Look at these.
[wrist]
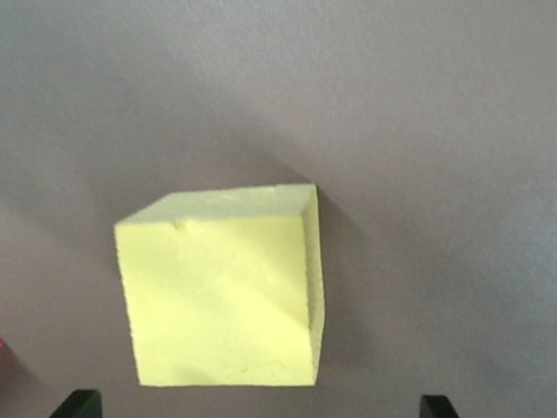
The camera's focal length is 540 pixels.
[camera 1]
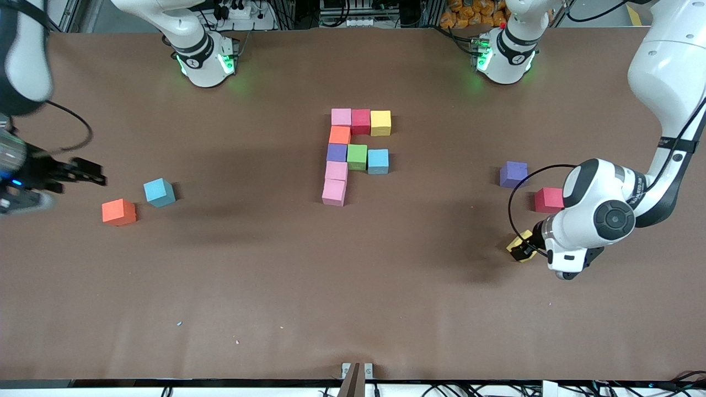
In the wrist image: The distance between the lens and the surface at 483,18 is 20 centimeters.
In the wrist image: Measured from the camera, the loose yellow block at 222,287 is 18 centimeters away.
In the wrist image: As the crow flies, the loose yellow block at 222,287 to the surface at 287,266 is 2 centimeters.
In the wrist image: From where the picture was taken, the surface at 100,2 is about 22 centimeters away.
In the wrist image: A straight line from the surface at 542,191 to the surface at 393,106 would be 7 centimeters long.
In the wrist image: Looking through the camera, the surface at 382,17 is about 21 centimeters away.
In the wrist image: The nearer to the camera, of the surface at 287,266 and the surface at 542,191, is the surface at 287,266.
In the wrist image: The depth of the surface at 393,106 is 22 centimeters.
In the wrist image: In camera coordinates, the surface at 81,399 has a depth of 14 centimeters.
